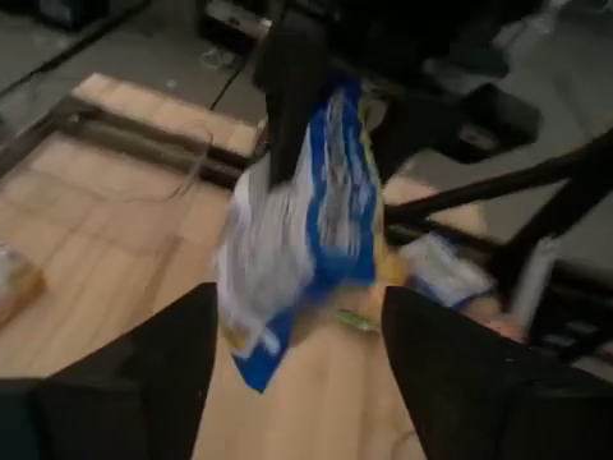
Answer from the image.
Question: Camera distance of pixel column 557, row 378?
Answer: 64 millimetres

Question: please estimate depth for pixel column 326, row 364
Answer: 484 millimetres

Question: Quick one: how much further out is pixel column 427, row 256 than pixel column 55, row 261?
Answer: 145 millimetres

Question: Give me the direct distance from pixel column 239, row 106 to pixel column 427, row 256.
Answer: 2039 millimetres

Question: I'm trying to tell which is farther from the camera, pixel column 436, row 440 or pixel column 239, row 106.
Answer: pixel column 239, row 106

